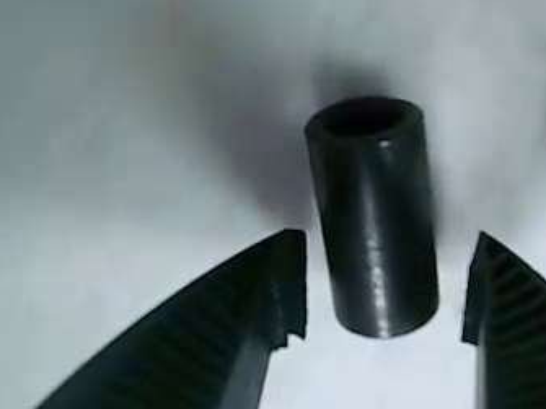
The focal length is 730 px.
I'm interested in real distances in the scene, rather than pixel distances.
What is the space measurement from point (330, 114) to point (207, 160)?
2.5 cm

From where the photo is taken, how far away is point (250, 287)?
12.1 cm

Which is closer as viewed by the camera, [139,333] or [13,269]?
[139,333]

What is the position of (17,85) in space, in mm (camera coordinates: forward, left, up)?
(132, 44, 21)

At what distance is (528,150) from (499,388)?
0.159 ft

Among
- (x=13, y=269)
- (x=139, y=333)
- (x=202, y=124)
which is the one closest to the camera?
(x=139, y=333)

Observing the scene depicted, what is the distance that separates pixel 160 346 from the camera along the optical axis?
10.8 centimetres

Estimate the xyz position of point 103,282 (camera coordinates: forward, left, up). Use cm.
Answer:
(15.1, 3.3, -1.5)

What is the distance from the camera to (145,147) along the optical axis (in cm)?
13.5

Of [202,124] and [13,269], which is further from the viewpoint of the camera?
[13,269]

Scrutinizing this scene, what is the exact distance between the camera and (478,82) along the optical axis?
121 millimetres

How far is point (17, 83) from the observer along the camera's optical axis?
132 mm

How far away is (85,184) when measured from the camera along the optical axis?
14.0 centimetres

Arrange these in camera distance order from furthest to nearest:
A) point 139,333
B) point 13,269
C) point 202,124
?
point 13,269
point 202,124
point 139,333

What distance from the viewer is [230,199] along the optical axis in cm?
13.8

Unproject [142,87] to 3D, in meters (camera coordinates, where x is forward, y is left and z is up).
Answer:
(0.129, 0.022, 0.020)

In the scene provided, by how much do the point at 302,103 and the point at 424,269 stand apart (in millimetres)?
37

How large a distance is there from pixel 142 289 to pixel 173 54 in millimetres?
50

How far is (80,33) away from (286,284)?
0.06 m

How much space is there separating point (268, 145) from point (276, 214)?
0.047ft

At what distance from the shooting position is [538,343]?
0.10 m

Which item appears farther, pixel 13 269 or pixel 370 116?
pixel 13 269

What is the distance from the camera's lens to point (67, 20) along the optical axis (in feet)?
0.41
